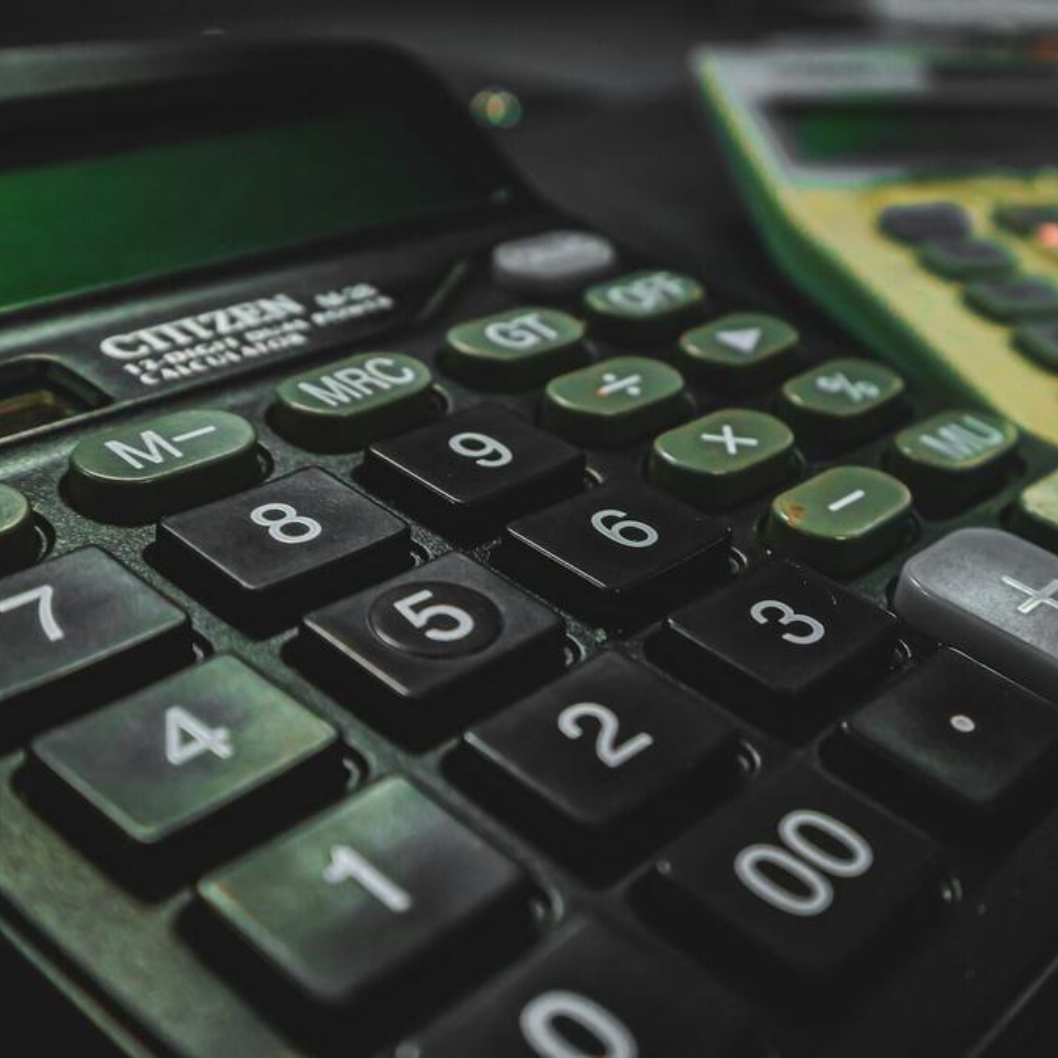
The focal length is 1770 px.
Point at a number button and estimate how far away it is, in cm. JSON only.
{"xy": [591, 1005], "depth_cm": 8.9}
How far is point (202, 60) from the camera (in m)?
0.16
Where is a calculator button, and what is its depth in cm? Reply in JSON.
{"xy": [372, 897], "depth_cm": 9.1}
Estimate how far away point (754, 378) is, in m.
0.15
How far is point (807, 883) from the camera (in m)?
0.10
